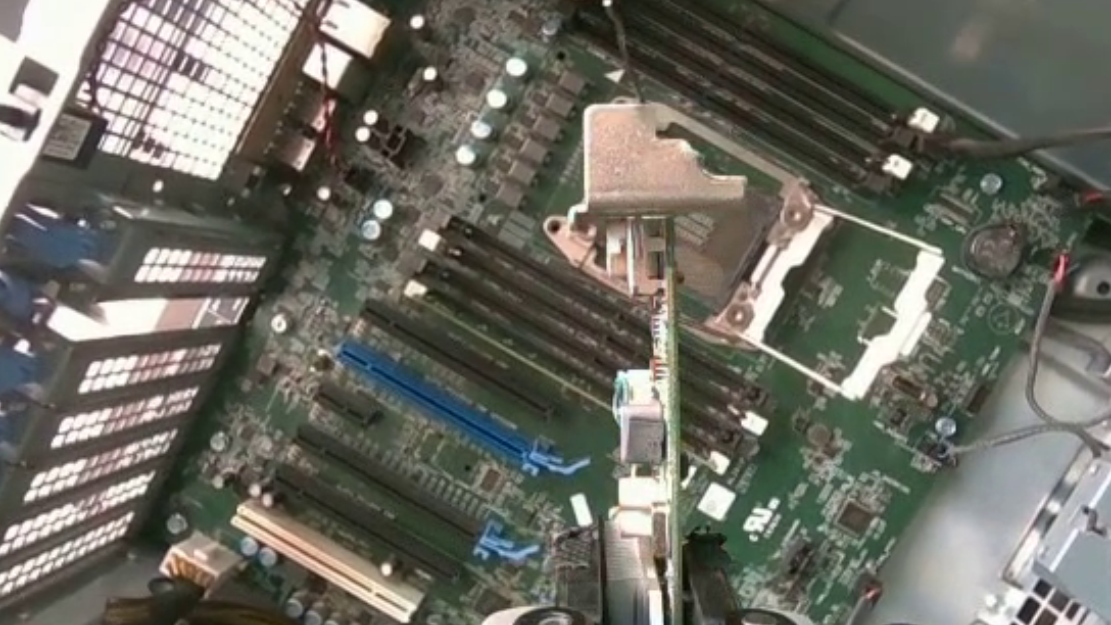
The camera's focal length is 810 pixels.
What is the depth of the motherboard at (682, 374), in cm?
33.8
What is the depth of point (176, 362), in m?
0.303
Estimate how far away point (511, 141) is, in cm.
33.1
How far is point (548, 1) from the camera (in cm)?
32.8
